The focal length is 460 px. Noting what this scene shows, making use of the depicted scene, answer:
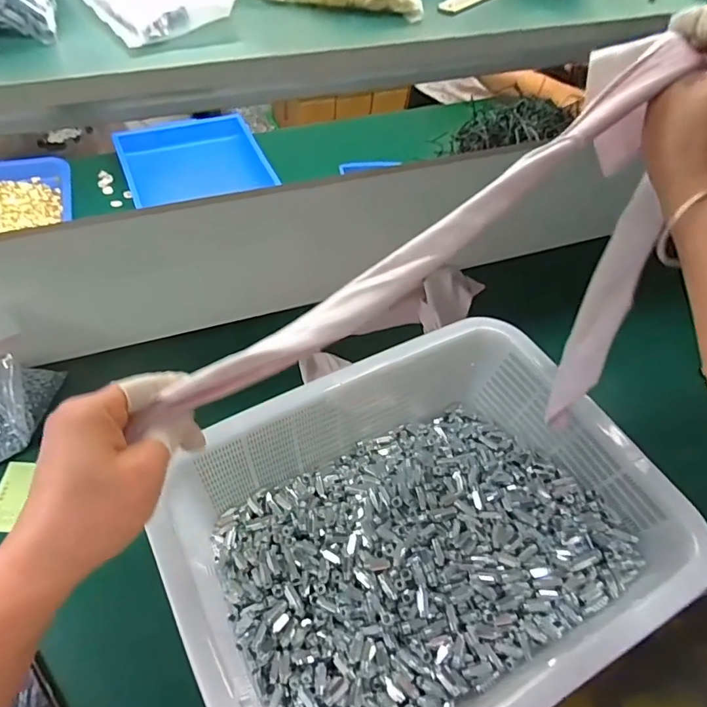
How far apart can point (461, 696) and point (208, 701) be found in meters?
0.230

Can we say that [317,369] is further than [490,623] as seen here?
Yes

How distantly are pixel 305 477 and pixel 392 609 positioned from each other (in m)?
0.193

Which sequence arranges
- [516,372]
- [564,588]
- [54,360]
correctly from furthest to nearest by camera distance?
1. [54,360]
2. [516,372]
3. [564,588]

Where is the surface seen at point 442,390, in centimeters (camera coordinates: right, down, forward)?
(12.3, 5.8, 66.5)

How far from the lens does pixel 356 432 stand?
2.047 ft

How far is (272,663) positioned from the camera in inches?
16.30

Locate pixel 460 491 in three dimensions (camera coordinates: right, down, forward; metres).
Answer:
(0.124, 0.167, 0.542)

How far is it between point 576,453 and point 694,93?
0.362m

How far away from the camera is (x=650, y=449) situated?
0.508 m

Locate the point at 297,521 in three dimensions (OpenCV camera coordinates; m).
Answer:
(-0.068, 0.203, 0.526)

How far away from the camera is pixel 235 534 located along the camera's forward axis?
514 mm

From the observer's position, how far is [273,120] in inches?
101.41

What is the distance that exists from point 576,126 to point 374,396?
37.7cm

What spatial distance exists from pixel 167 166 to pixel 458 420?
2.619 feet

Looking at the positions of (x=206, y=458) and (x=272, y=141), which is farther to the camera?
(x=272, y=141)

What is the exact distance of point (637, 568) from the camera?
1.577 ft

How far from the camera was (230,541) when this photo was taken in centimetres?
50.7

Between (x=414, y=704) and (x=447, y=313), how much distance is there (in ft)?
1.883

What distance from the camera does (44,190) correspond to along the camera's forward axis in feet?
3.094

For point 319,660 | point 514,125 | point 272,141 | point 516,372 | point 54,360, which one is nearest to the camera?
point 319,660

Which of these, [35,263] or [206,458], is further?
[35,263]

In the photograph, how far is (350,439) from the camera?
61.9cm
